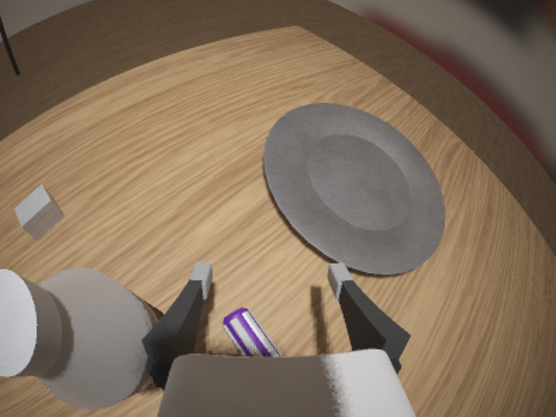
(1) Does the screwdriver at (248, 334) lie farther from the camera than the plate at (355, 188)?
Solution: no
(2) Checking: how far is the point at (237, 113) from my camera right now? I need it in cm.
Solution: 32.5
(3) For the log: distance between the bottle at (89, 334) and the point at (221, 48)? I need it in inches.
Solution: 19.3
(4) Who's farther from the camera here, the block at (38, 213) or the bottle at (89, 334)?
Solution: block
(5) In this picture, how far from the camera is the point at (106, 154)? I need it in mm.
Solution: 251
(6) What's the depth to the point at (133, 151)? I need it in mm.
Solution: 261
